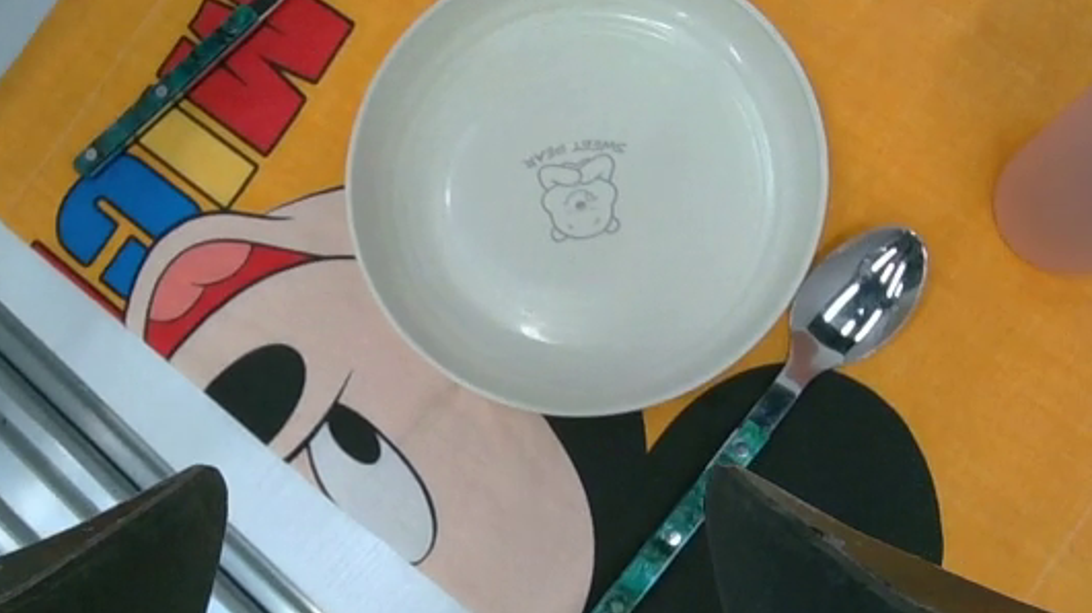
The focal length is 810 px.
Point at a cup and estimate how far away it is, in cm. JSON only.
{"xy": [1080, 182], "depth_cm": 27.1}
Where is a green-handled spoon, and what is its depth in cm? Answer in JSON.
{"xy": [761, 428], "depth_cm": 33.6}
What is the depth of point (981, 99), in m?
0.339
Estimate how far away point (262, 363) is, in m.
0.374
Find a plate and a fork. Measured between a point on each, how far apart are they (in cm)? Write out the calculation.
Plate: at (587, 182), depth ≈ 35.7 cm
Fork: at (237, 27), depth ≈ 38.4 cm
Gap across the image ≈ 18.3 cm
Depth gap = 38.4 - 35.7 = 2.7 cm
Straight-line distance = sqrt(gap across the image^2 + depth gap^2) = sqrt(18.3^2 + 2.7^2) = 18.5 cm
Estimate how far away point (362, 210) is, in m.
0.359
